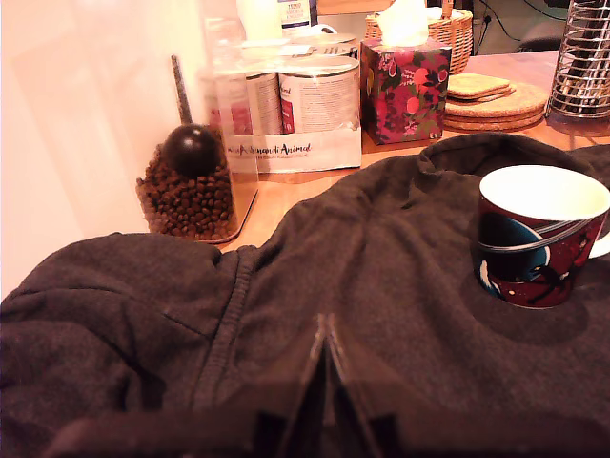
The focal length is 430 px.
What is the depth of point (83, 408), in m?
0.23
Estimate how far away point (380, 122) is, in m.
0.63
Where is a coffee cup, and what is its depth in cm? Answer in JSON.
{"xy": [538, 239], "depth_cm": 29.2}
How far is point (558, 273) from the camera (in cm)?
30.6
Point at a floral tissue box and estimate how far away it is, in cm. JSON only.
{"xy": [402, 88], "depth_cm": 61.1}
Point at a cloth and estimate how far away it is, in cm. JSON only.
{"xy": [381, 248], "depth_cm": 38.2}
